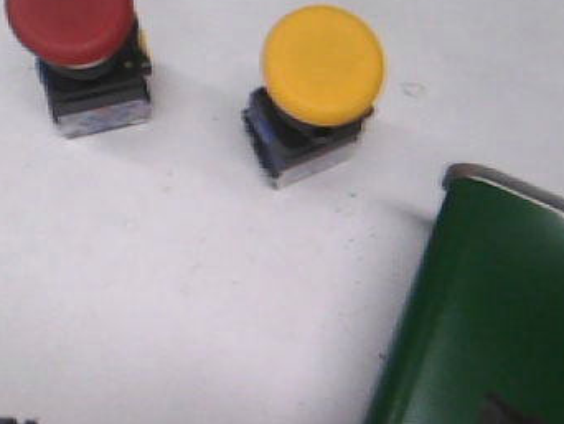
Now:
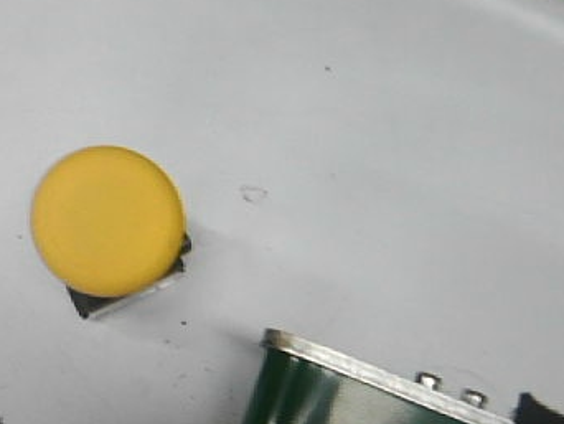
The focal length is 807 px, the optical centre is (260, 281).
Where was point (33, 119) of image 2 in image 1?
[228, 22]
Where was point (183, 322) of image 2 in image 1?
[353, 194]
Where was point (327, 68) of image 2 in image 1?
out of view
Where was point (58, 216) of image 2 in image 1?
[287, 58]
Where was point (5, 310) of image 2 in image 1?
[204, 178]
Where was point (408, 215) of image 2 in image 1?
[549, 110]
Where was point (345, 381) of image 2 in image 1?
[520, 203]
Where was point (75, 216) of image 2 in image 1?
[300, 59]
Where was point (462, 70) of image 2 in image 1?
out of view
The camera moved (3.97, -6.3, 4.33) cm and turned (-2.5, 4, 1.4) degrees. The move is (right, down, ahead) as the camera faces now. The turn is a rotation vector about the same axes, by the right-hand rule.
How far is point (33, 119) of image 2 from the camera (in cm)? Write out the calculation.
Same point in image 1: (228, 22)
Lens distortion: small
With the camera's turn undone = (228, 22) rotated by (2.5, -4, -1.4) degrees = (163, -17)
Shift in y = -17 - 119 = -136 px
Pixels from centre = -17 - 281 = -298 px
Depth = (focal length × move down - pixels from centre × move ahead) / shift = (807 × (-6.3) - (-298) × 4.33) / (-136) = (-5084.1 - (-1290.34)) / (-136) = -3793.76 / (-136) = 27.9 cm
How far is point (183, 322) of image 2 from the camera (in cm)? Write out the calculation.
Same point in image 1: (353, 194)
Lens distortion: small
With the camera's turn undone = (353, 194) rotated by (2.5, -4, -1.4) degrees = (294, 157)
Shift in y = 157 - 322 = -165 px
Pixels from centre = 157 - 281 = -124 px
Depth = (focal length × move down - pixels from centre × move ahead) / shift = (807 × (-6.3) - (-124) × 4.33) / (-165) = (-5084.1 - (-536.92)) / (-165) = -4547.18 / (-165) = 27.6 cm
